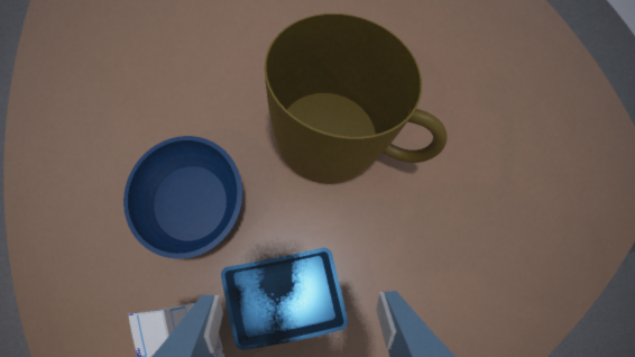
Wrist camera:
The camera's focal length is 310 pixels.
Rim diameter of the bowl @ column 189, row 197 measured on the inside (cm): 8.5
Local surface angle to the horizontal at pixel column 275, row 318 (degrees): 0
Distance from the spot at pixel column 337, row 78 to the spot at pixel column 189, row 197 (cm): 15.7
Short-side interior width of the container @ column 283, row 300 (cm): 5.0
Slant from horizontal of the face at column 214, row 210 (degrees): 0
